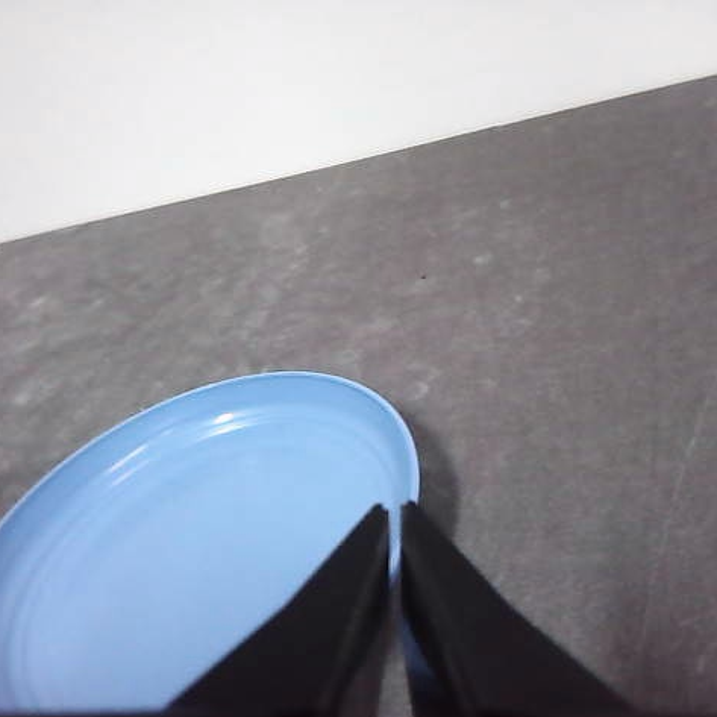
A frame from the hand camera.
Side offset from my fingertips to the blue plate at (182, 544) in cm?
9.4 cm to the left
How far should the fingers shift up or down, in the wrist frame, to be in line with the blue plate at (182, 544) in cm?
11.6 cm down
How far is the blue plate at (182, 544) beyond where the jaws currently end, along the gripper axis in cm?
15.3 cm
